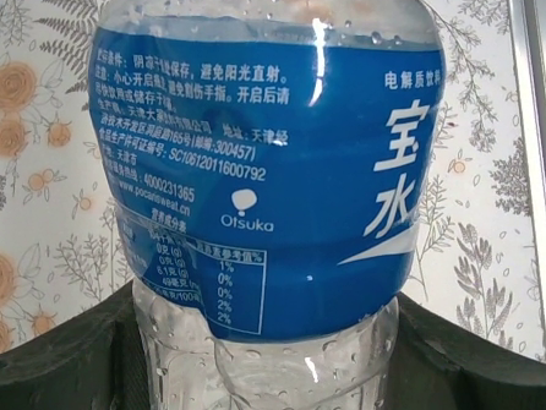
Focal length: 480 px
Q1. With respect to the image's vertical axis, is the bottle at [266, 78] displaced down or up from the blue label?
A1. up

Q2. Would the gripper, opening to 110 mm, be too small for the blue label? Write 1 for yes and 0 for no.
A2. 0

